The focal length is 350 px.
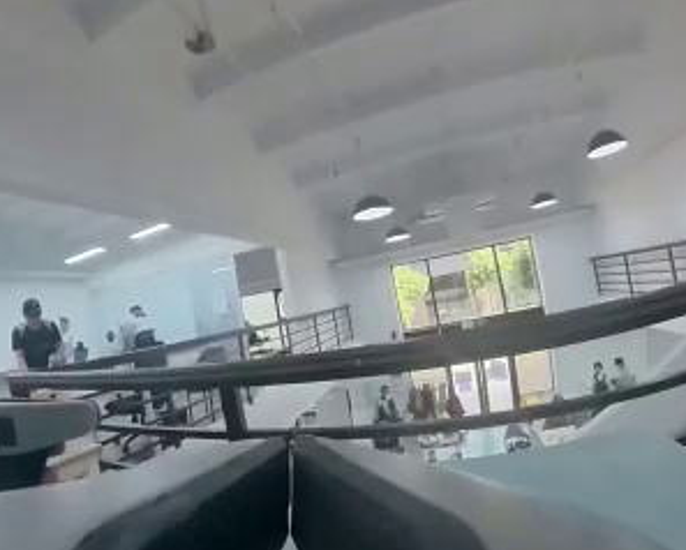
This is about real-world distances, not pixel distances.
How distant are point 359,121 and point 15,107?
13.156 feet

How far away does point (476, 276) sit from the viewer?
23.124 feet

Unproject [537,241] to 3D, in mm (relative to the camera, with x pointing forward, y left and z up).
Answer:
(6689, -3892, 652)

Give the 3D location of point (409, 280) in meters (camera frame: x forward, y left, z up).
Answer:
(7.226, -1.382, -0.120)

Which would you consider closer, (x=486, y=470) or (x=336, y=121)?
(x=486, y=470)

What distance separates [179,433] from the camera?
43.91 inches

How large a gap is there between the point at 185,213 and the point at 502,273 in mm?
6081

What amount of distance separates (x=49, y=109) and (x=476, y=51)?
14.864 ft

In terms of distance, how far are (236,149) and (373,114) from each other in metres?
1.95

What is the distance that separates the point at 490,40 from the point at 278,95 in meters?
2.67

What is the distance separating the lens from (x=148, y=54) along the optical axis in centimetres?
274.3

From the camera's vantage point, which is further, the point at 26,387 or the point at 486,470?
the point at 26,387

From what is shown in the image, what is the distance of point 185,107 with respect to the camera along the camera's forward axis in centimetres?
341.9

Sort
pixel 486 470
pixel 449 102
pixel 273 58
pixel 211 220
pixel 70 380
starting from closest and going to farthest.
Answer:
1. pixel 486 470
2. pixel 70 380
3. pixel 273 58
4. pixel 211 220
5. pixel 449 102

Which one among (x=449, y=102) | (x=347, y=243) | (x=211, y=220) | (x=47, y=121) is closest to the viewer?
(x=47, y=121)

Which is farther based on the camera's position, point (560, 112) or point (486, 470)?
point (560, 112)

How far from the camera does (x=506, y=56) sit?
3.95 meters

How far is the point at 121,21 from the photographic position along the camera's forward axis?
2010 mm

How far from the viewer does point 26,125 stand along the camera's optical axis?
1.69 meters

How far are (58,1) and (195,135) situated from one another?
1988mm

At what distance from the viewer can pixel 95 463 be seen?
1.04 meters

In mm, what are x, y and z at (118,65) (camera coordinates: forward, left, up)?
(2463, 1964, 1909)

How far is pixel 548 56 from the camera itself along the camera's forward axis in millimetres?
3909
